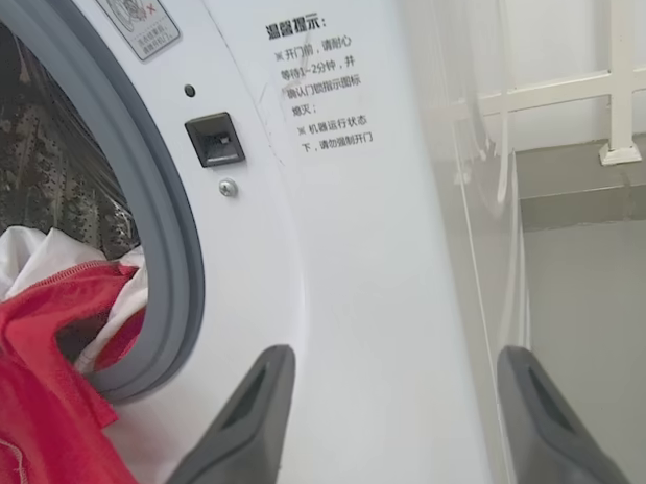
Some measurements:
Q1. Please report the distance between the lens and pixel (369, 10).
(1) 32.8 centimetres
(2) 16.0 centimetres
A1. (2)

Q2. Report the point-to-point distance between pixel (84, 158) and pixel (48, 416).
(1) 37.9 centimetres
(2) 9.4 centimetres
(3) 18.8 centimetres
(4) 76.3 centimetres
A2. (1)

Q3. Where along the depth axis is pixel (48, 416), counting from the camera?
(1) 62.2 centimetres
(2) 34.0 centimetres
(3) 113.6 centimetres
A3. (2)

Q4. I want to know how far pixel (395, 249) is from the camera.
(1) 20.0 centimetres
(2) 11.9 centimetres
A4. (1)

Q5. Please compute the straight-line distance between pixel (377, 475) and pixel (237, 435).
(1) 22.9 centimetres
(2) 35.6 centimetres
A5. (1)

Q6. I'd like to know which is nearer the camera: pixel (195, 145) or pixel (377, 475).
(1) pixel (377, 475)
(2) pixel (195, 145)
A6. (2)

